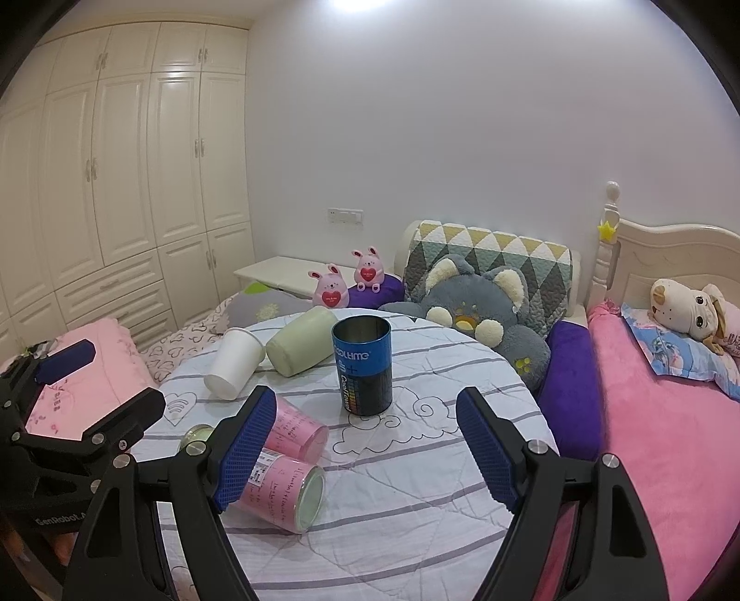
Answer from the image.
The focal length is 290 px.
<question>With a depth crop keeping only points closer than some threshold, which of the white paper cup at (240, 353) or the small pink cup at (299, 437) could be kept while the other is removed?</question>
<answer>The small pink cup.</answer>
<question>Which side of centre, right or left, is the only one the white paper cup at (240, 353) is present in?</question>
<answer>Left.</answer>
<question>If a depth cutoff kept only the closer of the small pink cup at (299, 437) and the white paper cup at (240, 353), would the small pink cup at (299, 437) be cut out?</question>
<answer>No.</answer>
